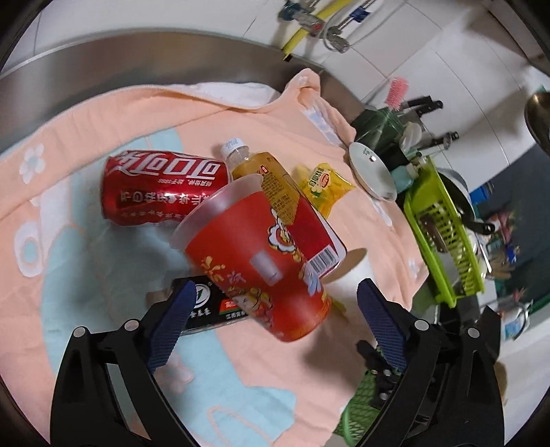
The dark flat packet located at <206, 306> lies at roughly 15.7 cm from the camera.
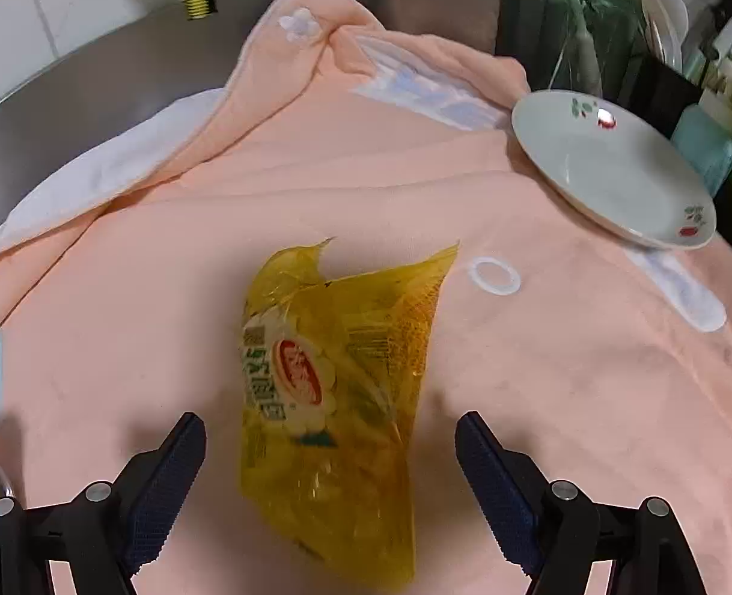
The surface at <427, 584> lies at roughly 10.2 cm from the camera.
